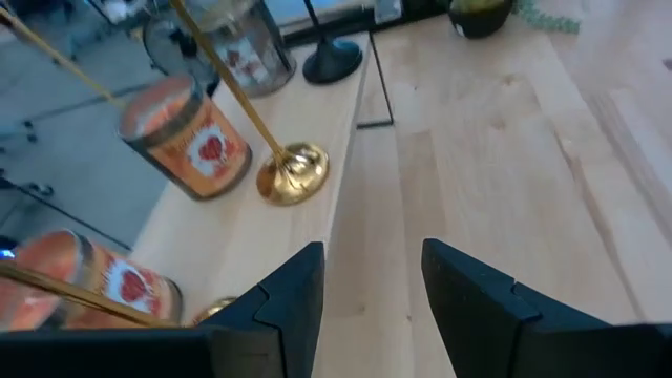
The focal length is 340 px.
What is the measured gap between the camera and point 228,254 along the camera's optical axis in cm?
27.2

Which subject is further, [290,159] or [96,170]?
[96,170]

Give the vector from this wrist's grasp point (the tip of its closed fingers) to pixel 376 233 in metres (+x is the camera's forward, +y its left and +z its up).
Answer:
(0.303, -0.035, -0.030)

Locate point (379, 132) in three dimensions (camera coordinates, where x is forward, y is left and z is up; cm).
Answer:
(50.8, -6.1, 9.0)

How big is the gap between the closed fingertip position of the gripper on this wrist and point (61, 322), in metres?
0.18

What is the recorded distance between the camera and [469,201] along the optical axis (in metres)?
0.40

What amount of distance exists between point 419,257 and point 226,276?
8.30 inches

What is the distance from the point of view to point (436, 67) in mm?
549

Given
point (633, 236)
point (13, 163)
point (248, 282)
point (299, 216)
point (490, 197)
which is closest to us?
point (248, 282)

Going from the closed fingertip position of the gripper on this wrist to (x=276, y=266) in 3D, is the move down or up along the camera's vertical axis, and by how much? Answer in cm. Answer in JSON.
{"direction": "down", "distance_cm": 3.5}

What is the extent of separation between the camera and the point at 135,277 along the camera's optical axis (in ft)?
0.74

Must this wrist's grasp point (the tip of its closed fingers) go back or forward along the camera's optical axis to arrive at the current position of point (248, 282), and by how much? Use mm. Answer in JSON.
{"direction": "forward", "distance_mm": 141}

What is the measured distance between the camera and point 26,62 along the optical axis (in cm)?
473.1

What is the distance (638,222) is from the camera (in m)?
0.32

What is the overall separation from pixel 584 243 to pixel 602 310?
0.213 ft

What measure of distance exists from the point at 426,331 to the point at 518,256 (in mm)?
120

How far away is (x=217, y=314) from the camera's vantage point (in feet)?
0.21

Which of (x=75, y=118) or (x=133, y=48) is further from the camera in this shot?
(x=133, y=48)

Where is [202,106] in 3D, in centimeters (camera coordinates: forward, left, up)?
(26.9, 10.9, 6.9)

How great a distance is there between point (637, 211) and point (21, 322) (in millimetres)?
507

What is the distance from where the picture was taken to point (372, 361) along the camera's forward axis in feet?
1.09

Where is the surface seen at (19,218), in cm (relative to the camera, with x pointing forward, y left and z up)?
(245.1, 232.7, -18.9)

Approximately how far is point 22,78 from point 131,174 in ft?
12.05

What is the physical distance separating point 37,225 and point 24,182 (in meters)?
0.70

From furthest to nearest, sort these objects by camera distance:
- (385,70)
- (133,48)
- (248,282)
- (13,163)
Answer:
(133,48) → (13,163) → (385,70) → (248,282)

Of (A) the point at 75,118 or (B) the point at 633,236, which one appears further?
(A) the point at 75,118

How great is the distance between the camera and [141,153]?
10.53 inches
